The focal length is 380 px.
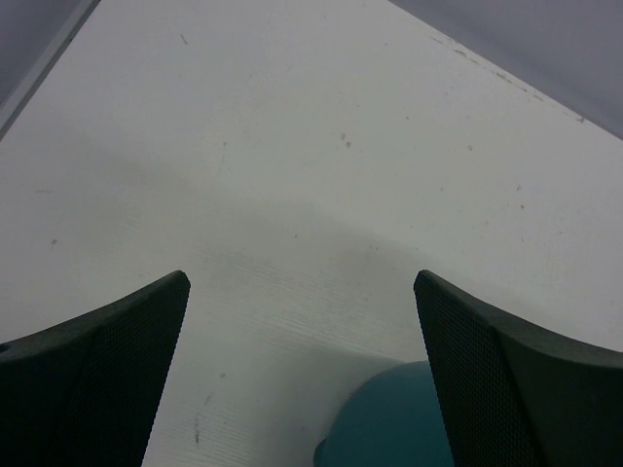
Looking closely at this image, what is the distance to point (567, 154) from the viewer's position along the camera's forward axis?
1.856 feet

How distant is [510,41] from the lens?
1.833 feet

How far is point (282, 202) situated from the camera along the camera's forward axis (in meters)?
0.407

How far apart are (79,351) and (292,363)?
305 millimetres

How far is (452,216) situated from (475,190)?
57 mm

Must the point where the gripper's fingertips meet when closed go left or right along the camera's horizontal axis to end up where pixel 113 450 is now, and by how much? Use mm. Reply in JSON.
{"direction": "left", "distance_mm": 45}

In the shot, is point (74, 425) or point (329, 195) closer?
point (74, 425)

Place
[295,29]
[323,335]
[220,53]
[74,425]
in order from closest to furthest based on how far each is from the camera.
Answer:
[74,425]
[323,335]
[220,53]
[295,29]

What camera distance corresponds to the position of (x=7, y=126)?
0.344 meters

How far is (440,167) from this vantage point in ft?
1.592

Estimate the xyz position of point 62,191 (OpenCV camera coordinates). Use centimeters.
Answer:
(-23.3, -4.2, 34.4)

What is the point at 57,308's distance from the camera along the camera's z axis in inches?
12.64

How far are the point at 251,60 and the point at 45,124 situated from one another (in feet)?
0.725

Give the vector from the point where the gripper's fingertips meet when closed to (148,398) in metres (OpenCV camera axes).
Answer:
(-0.045, 0.026, -0.031)

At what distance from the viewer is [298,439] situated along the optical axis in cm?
35.6

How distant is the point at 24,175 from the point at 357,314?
34.2 centimetres

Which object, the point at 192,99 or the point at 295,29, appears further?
the point at 295,29

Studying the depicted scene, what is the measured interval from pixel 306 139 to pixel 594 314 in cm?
45.1

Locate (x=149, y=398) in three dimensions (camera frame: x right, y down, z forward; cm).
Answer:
(-5.3, 5.1, 11.7)

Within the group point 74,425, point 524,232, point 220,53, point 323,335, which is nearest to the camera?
point 74,425

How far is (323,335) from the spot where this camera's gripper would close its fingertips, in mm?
252

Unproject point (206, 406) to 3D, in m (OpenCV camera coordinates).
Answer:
(-0.100, 0.153, 0.339)

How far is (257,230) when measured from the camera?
1.285ft

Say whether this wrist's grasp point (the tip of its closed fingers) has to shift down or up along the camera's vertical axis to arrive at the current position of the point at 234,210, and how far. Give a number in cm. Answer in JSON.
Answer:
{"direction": "up", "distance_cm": 5.1}

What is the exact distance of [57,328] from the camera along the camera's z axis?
9.4 centimetres

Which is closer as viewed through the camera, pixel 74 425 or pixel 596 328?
pixel 74 425

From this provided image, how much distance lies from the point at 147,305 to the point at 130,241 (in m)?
0.265
